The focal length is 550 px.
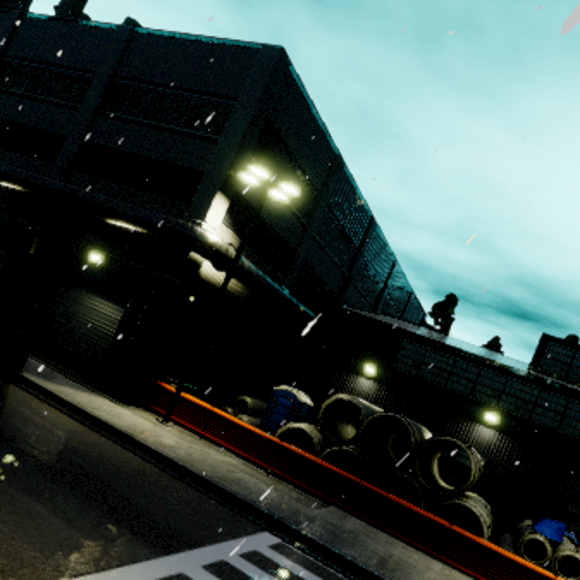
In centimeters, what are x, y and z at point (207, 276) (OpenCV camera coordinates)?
(-343, -46, 2300)

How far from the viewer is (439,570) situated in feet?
47.5

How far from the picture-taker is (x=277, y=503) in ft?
47.2

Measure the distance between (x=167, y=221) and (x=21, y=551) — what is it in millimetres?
14940

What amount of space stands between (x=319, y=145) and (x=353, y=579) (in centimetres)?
2122

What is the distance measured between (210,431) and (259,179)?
31.6 ft

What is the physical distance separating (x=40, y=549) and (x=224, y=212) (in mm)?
16598

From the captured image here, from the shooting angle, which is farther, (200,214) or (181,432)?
(200,214)

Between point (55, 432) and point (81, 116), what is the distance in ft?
56.6

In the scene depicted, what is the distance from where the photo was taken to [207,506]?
12357mm

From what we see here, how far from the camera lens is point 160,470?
13.8 metres

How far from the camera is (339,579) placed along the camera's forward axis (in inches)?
439

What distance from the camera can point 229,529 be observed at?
11421 mm

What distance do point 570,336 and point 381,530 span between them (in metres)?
43.0

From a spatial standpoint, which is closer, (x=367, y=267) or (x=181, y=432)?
(x=181, y=432)

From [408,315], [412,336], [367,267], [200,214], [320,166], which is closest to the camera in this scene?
[200,214]

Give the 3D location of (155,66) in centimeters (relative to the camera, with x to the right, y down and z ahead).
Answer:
(-588, -963, 2526)

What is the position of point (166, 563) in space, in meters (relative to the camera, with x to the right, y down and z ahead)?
(-1.99, 4.42, 8.41)

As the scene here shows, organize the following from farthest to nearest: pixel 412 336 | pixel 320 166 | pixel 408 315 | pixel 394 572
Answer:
pixel 408 315, pixel 320 166, pixel 412 336, pixel 394 572

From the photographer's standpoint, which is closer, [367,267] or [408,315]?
[367,267]

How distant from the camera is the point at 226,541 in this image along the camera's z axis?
1059 cm

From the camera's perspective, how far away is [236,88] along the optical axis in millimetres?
23158

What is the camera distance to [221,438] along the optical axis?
63.6 ft
